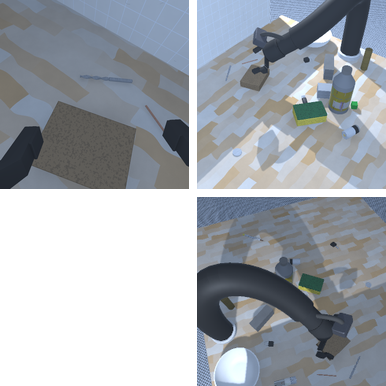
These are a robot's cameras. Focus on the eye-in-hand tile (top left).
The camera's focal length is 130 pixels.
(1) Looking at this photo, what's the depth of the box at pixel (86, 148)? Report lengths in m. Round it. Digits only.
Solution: 0.13
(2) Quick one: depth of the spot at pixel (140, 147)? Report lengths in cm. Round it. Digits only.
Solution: 17
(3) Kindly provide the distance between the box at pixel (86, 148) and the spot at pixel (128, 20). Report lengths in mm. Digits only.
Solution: 298
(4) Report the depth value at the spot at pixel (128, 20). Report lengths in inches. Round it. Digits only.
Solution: 12
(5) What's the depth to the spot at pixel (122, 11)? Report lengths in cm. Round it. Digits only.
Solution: 30
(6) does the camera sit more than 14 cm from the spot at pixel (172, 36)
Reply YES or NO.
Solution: YES.
